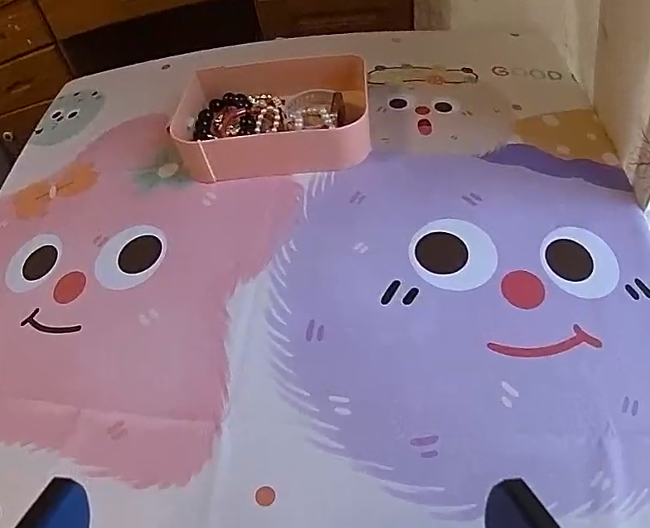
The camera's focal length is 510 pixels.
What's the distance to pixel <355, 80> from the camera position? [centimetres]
49.3

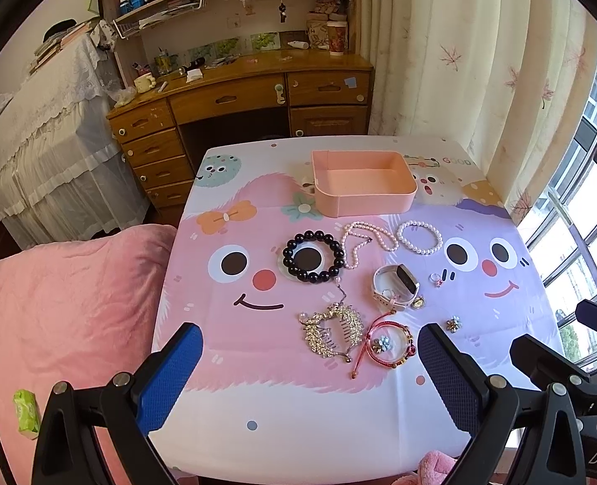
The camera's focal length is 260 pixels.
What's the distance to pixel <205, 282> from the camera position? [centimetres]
36.5

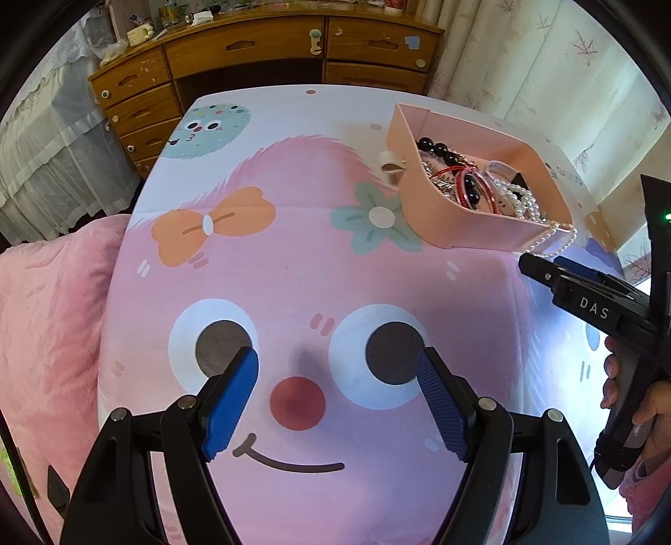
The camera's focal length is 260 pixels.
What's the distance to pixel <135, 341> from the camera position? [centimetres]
14.7

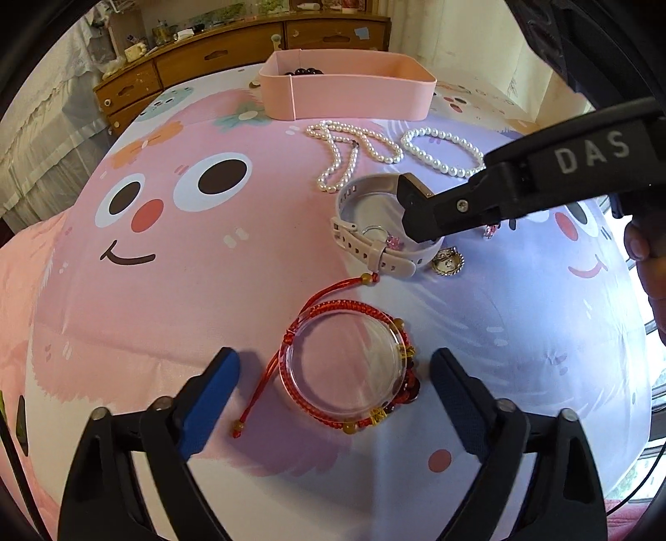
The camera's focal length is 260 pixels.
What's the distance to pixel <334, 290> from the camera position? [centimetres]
13.1

